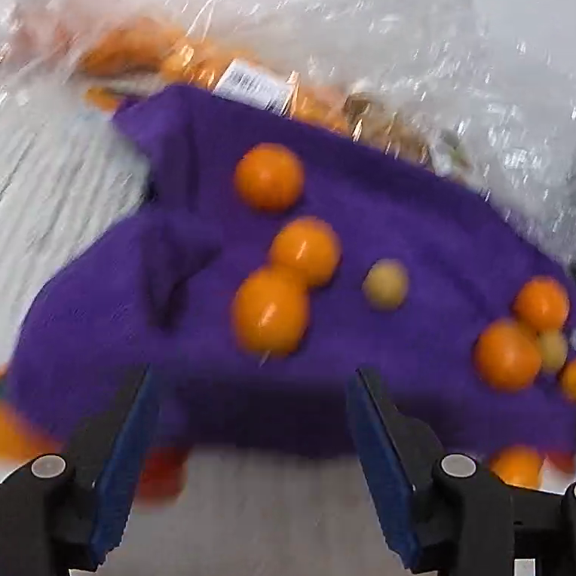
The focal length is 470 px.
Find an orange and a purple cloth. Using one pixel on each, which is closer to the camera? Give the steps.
Orange: pixel (304, 247), depth ~ 22.0 cm
Purple cloth: pixel (148, 295), depth ~ 16.1 cm
Depths: 16.1 < 22.0
Answer: purple cloth
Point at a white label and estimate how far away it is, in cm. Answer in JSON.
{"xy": [245, 84], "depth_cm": 35.3}
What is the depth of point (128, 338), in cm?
14.0
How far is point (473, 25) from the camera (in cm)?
40.5
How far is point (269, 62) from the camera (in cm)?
36.9
